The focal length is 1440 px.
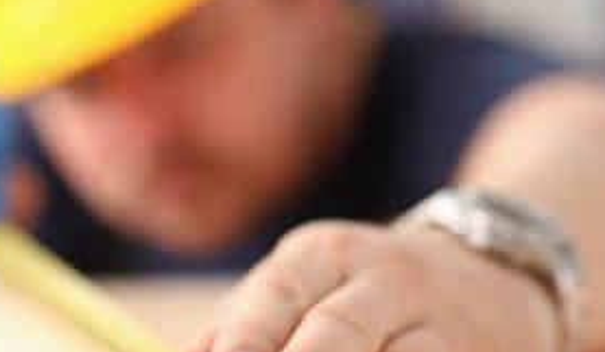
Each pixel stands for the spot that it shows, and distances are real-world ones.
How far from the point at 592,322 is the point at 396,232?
0.50ft

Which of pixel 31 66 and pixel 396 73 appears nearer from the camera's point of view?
pixel 31 66

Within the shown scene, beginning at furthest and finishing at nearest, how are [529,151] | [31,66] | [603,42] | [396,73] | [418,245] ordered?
[603,42], [396,73], [31,66], [529,151], [418,245]

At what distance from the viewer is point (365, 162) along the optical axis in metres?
1.35

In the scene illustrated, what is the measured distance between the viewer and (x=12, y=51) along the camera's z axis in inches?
43.5

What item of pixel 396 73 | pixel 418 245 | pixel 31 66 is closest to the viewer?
pixel 418 245

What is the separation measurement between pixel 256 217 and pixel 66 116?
0.72 ft

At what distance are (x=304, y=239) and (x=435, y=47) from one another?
810 millimetres

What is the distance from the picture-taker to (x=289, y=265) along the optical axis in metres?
0.56

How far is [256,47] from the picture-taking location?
4.05 feet

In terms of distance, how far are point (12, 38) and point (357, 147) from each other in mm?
387

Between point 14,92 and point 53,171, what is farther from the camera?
point 53,171

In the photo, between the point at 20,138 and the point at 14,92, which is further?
the point at 20,138

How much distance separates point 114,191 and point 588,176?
0.52 meters

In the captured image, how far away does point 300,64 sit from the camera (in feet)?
4.25

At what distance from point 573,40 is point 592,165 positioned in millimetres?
1130

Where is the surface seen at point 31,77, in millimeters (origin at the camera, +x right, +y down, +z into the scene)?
(-212, -77, 1119)

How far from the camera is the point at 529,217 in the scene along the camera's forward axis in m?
0.69

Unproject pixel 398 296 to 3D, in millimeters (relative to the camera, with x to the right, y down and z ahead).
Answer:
(36, 46, 549)

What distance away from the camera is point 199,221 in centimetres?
128

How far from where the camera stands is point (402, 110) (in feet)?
4.40

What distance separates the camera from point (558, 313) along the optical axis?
0.67 metres

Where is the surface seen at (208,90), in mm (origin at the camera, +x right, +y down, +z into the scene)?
(-78, -71, 1194)
